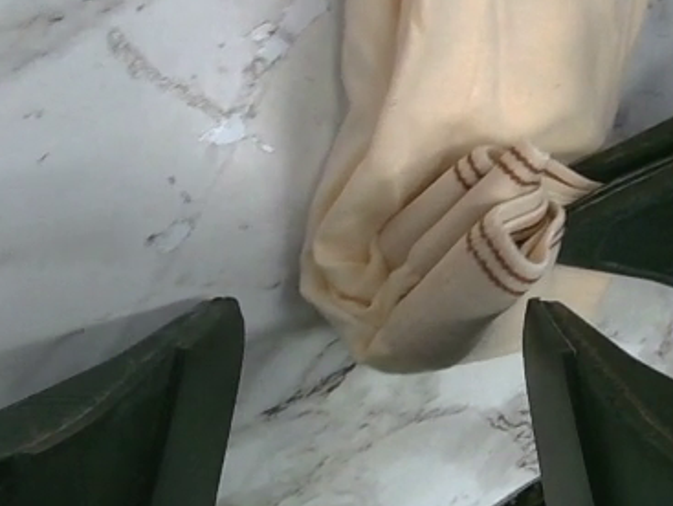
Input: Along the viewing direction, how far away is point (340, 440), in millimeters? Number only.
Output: 182
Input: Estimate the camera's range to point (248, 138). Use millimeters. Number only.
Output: 149
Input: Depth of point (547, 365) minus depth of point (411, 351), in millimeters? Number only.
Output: -30
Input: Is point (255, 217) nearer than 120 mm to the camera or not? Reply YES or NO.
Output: NO.
